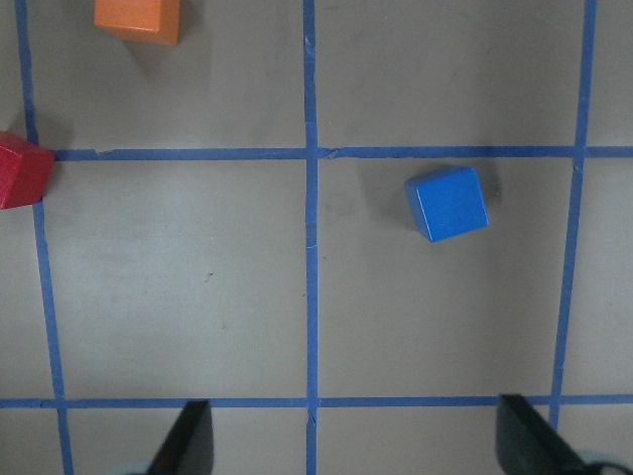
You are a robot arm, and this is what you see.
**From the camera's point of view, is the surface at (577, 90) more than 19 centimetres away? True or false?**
true

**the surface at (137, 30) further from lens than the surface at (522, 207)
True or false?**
false

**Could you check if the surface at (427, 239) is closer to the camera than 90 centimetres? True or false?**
true

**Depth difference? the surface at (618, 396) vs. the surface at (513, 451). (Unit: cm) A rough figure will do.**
Just about 33 centimetres.

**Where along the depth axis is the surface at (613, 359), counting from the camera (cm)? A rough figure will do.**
Roughly 45 centimetres from the viewpoint.

